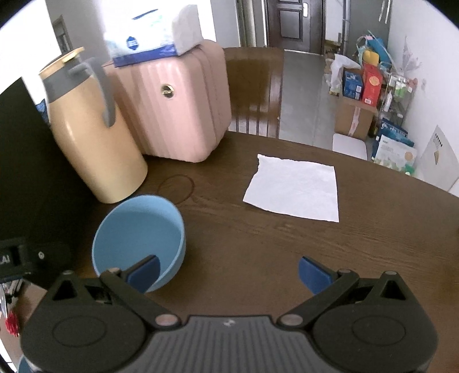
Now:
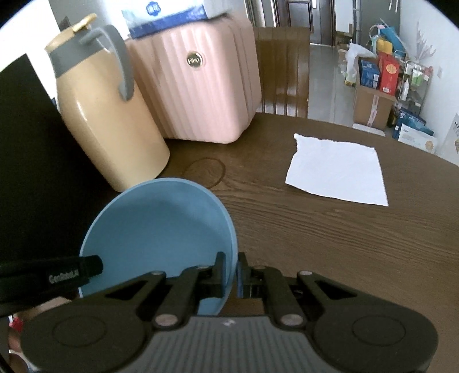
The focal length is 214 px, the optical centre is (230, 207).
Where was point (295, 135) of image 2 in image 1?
[259, 155]
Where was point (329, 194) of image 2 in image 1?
[282, 211]
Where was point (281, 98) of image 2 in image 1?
[254, 115]
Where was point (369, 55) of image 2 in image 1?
[354, 66]
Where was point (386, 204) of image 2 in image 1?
[336, 220]
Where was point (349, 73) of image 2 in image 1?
[333, 83]
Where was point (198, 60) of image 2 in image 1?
[170, 92]
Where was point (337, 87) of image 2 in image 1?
[322, 97]
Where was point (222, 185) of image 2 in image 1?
[190, 201]
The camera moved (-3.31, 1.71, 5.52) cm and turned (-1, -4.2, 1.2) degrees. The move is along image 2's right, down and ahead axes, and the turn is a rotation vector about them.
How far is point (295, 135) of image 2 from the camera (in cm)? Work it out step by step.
Same point in image 1: (259, 155)
Lens distortion: too large to triangulate
Depth ≈ 36.2 cm
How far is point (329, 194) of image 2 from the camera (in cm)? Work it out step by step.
Same point in image 1: (282, 211)
Lens distortion: too large to triangulate
Depth ≈ 29.0 cm
